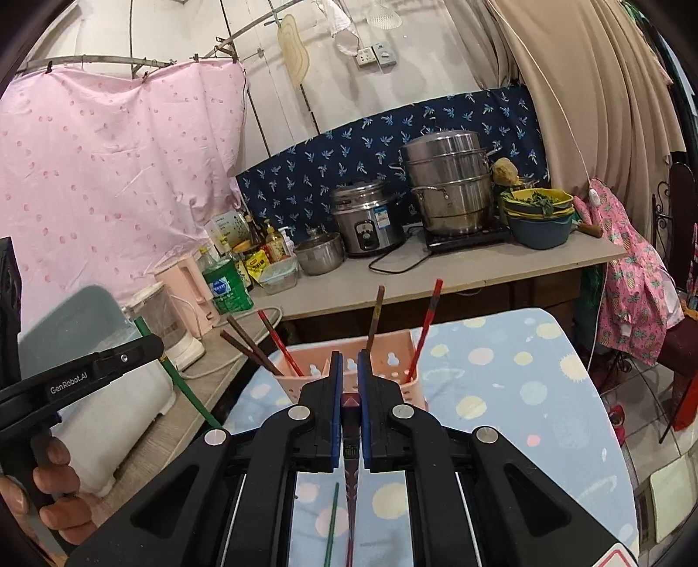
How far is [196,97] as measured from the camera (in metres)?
0.81

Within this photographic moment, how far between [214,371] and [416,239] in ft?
2.74

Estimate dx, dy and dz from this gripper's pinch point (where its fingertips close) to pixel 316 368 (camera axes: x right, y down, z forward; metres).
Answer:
(-0.053, 0.075, 0.260)

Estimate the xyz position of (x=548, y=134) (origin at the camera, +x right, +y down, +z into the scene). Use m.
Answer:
(0.761, -0.614, 0.695)

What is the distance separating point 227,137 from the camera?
3.437 feet

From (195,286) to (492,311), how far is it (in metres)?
0.91

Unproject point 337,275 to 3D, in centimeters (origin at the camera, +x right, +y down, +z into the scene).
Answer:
(-4.4, -6.1, 92.2)

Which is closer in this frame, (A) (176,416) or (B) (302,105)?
(A) (176,416)

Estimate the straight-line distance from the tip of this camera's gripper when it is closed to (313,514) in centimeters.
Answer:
29.6

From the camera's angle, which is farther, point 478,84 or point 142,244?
point 478,84

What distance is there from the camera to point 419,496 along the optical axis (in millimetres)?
47

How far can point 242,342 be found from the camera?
2.092 feet

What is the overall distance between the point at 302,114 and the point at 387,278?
0.94m

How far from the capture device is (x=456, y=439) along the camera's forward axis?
70mm

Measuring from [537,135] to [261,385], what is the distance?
1278mm

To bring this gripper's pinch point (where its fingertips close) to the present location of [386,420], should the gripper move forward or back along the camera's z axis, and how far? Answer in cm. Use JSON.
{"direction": "back", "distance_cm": 5.3}

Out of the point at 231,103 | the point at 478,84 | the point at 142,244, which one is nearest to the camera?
the point at 142,244

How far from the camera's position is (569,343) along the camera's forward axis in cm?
36.2

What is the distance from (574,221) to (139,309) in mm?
1404

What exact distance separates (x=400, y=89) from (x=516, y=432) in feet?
4.27

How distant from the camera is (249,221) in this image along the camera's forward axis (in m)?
1.13

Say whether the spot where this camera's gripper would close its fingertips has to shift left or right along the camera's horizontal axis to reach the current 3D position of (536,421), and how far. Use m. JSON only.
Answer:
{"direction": "right", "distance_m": 0.255}

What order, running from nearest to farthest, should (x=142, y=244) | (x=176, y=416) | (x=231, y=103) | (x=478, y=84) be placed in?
(x=176, y=416), (x=142, y=244), (x=478, y=84), (x=231, y=103)

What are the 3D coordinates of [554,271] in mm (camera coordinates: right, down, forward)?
(519, -57, 545)

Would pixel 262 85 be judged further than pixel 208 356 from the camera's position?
Yes

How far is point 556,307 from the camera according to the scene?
0.70 m

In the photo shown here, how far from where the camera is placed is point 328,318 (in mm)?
843
